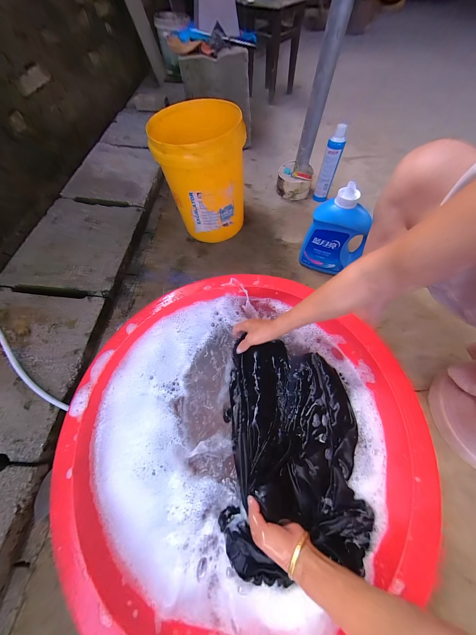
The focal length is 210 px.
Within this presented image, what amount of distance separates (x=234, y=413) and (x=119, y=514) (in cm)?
27.6

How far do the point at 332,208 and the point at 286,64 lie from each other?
178.7cm

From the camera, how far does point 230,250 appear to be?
0.890 m

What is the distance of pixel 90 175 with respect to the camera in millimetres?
1095

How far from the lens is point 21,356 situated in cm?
63.9

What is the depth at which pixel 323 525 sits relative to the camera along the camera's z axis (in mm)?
372

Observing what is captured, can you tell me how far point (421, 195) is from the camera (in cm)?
33.6

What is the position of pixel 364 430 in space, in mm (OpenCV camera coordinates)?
(273, 245, 449)

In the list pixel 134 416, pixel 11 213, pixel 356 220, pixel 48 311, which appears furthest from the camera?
pixel 11 213

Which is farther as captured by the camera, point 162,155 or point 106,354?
point 162,155

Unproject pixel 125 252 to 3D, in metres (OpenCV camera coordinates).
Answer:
(-0.470, -0.271, 0.867)

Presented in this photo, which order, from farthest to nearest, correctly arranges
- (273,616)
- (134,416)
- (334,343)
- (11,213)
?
(11,213) → (334,343) → (134,416) → (273,616)

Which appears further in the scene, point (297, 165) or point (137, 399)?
point (297, 165)

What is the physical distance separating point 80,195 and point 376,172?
164.0cm

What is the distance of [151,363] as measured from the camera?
0.534m

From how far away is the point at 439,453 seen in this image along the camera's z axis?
20.91 inches

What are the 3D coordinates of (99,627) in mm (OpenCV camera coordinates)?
(-198, 441, 295)

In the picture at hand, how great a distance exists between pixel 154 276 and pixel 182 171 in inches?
15.57

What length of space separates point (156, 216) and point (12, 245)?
1.949 ft

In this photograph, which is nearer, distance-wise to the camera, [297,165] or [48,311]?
[48,311]

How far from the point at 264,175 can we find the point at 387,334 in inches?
40.48

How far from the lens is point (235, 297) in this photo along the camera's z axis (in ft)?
1.994

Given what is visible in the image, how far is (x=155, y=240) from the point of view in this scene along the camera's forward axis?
3.159ft
